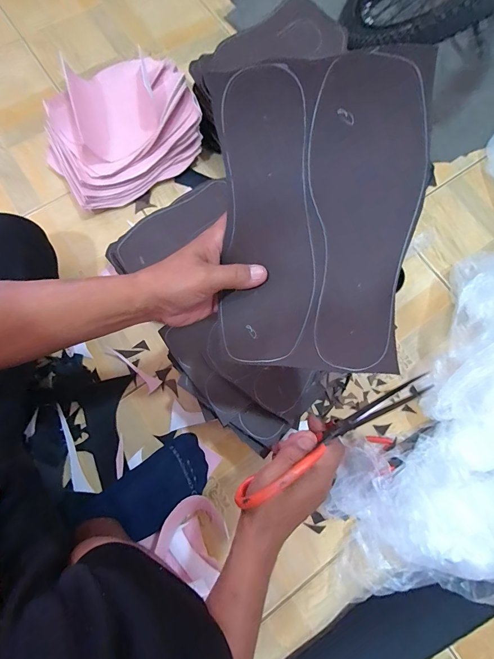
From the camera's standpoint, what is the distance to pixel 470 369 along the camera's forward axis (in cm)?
48.9

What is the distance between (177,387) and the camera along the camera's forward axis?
0.56 metres

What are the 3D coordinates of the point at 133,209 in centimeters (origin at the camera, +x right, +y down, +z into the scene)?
(-22.0, -23.2, 63.0)

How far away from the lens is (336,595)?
1.598 ft

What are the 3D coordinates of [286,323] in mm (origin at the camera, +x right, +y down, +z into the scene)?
(38, -6, 311)

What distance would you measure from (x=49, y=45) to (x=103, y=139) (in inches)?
14.11

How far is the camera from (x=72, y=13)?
74.1cm

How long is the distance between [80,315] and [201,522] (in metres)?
0.40

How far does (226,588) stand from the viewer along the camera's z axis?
0.29 metres

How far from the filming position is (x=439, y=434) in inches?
20.43

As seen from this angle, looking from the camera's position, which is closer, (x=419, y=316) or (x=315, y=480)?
(x=315, y=480)

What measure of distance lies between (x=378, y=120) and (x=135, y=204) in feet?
1.64

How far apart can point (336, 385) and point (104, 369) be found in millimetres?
402

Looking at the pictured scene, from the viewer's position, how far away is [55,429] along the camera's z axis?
518mm

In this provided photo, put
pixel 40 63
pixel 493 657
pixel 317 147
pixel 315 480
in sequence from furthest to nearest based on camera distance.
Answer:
pixel 40 63
pixel 493 657
pixel 315 480
pixel 317 147

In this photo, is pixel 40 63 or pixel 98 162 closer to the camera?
pixel 98 162

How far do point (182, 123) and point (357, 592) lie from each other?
81.5cm

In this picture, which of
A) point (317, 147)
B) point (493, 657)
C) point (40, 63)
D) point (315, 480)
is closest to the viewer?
point (317, 147)

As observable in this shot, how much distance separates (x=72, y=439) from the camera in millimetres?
526

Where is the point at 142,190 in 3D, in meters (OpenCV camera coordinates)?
(-0.202, -0.267, 0.624)

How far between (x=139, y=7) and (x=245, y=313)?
0.87 metres

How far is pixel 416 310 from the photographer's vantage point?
1.988ft

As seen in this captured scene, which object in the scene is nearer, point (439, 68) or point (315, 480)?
point (315, 480)
